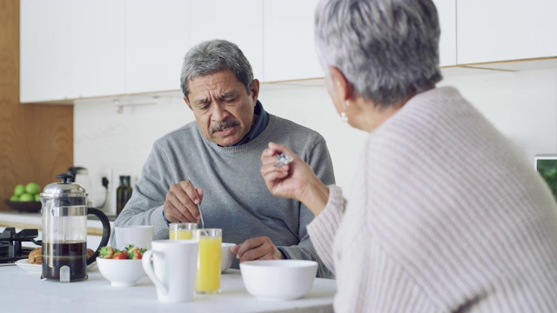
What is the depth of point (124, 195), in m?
4.473
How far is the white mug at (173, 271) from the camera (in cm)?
157.6
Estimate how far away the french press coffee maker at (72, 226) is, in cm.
182.7
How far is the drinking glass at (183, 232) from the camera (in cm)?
182.6
